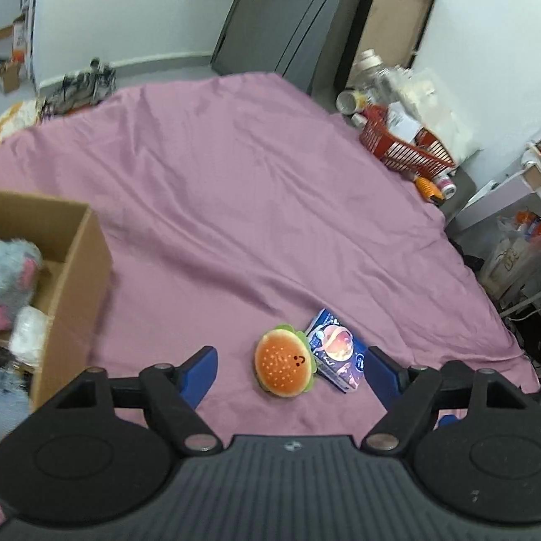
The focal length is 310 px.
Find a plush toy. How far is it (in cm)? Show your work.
Position in the image: (284, 365)
Endpoints: (272, 330), (294, 395)
Span in the image = sqrt((294 - 272)**2 + (395 - 330)**2) = 69 px
True span ~ 5.9 cm
Distance from the camera = focal length * true span / span in the image = 310 * 5.9 / 69 = 26.5 cm
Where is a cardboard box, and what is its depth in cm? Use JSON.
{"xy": [65, 229], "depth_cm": 19.9}
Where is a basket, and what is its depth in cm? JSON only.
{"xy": [428, 158], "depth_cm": 55.0}
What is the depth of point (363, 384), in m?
0.303
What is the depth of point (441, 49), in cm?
67.5
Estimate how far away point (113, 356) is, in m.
0.226
